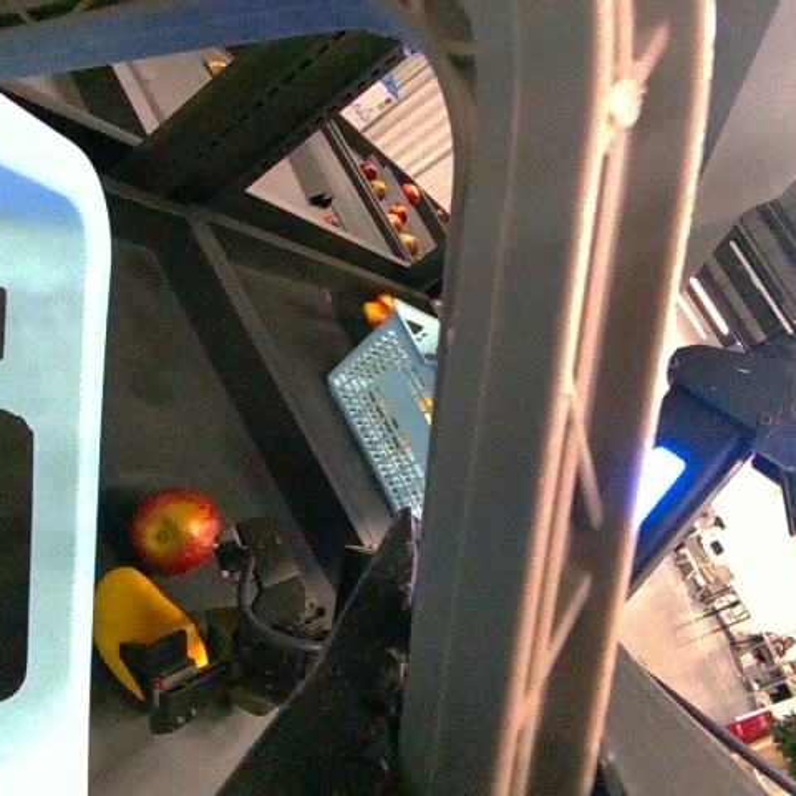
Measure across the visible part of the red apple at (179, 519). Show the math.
Physical span ≈ 7.4 cm
Endpoints: (161, 572), (190, 489)
Span in the image = √((190 - 161)² + (572 - 489)²) = 88 px
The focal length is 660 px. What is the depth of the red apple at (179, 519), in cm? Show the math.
Distance = focal length × physical span / span in the image = 660 × 7.4 / 88 = 55.5 cm
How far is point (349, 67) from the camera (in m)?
0.78
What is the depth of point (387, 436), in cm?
103.2
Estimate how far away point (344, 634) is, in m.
0.07
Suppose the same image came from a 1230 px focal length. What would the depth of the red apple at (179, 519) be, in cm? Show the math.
Distance = focal length × physical span / span in the image = 1230 × 7.4 / 88 = 103.4 cm
